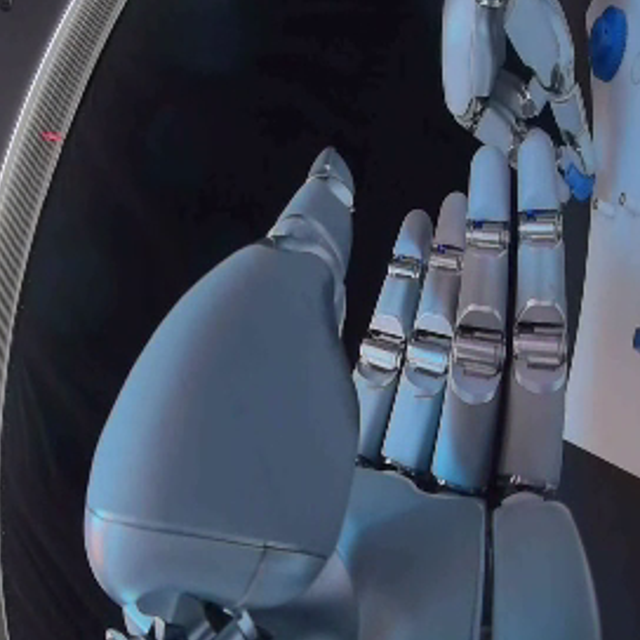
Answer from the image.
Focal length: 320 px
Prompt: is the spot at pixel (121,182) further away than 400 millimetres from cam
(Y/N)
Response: Y

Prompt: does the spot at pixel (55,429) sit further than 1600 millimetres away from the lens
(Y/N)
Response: N

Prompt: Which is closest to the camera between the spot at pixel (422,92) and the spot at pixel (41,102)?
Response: the spot at pixel (422,92)

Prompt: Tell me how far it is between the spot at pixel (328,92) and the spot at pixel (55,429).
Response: 1029 millimetres

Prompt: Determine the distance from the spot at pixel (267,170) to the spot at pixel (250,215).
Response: 90 millimetres

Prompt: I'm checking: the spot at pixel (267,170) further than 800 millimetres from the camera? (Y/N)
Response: N

